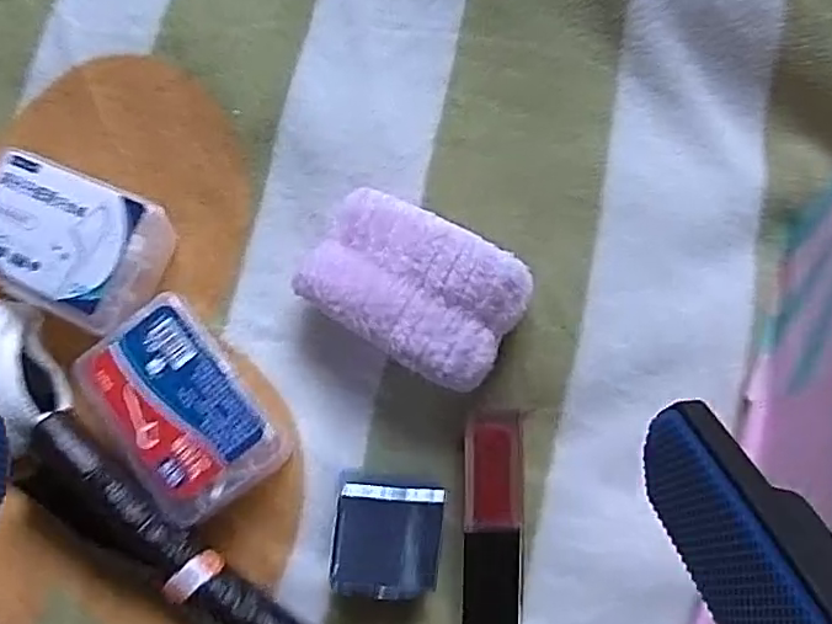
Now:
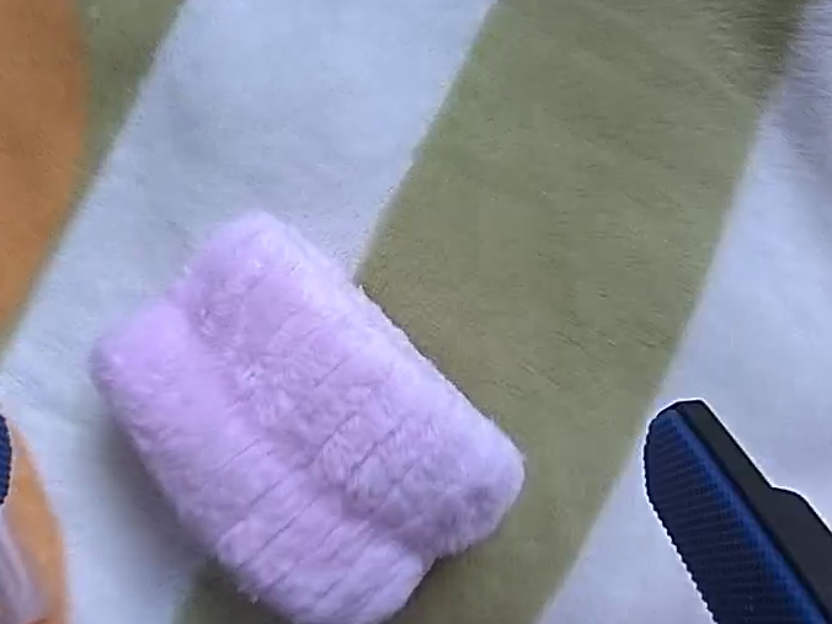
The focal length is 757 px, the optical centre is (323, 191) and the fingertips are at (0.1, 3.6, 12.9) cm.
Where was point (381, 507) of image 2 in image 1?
[463, 296]
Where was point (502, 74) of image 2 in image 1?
[468, 92]
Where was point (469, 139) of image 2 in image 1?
[459, 130]
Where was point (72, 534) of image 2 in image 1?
[293, 403]
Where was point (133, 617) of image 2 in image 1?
[342, 438]
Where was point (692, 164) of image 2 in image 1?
[584, 110]
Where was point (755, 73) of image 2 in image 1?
[607, 51]
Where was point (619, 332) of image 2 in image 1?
[564, 206]
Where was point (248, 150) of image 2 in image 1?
[344, 164]
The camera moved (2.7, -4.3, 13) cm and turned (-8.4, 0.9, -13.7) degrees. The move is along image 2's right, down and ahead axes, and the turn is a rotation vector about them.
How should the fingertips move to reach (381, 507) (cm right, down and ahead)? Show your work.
Same point in image 1: (463, 296)
Lens distortion: large, but it mostly cancels out here
Corrected for the turn = (463, 296) rotated by (8.4, -0.9, 13.7) degrees = (434, 213)
Parallax in y = 213 − 507 = -294 px
Pixels from centre = 213 − 191 = 22 px
Depth = (focal length × move down − pixels from centre × move ahead) / parallax = (757 × (-4.3) − 22 × 13) / (-294) = (-3255.1 − 286) / (-294) = -3541.1 / (-294) = 12.0 cm
Right of the camera ≈ 1.0 cm
Down from the camera ≈ 5.4 cm
From the fingertips = (right, down, depth) − fingertips = (1.0, 5.4, 12.0) − (0.1, 3.6, 12.9) = (0.9, 1.8, -0.9) cm
If I closed now, would that point be between the fingertips? maybe
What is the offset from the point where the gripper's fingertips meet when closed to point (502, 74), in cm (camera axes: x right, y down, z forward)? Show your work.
Same point in image 1: (468, 92)
Lens distortion: small
Corrected for the turn = (468, 92) rotated by (8.4, -0.9, 13.7) degrees = (493, 15)
Parallax in y = 15 − 74 = -59 px
Pixels from centre = 15 − 191 = -176 px
Depth = (focal length × move down − pixels from centre × move ahead) / parallax = (757 × (-4.3) − (-176) × 13) / (-59) = (-3255.1 − (-2288)) / (-59) = -967.1 / (-59) = 16.4 cm
Right of the camera = (x − centre x) × depth / focal length = (502 − 323) × 16.4 / 757 = 3.9 cm
Down from the camera = (y − centre y) × depth / focal length = (74 − 191) × 16.4 / 757 = -2.5 cm
From the fingertips = (right, down, depth) − fingertips = (3.9, -2.5, 16.4) − (0.1, 3.6, 12.9) = (3.8, -6.1, 3.5) cm
If I closed now, would that point be between the fingertips? no
